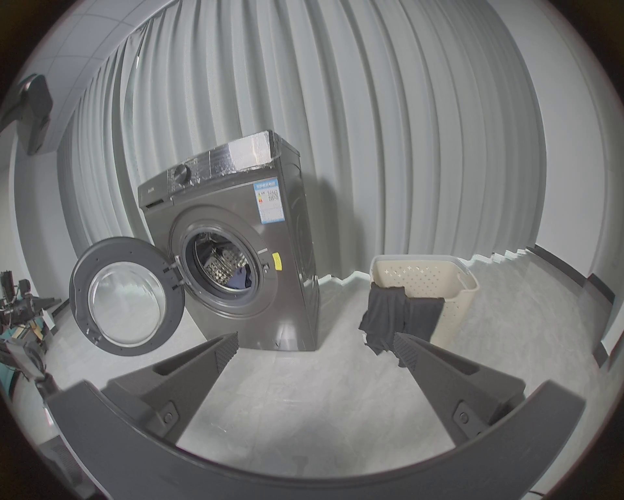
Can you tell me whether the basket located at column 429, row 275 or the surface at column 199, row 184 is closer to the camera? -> The surface at column 199, row 184
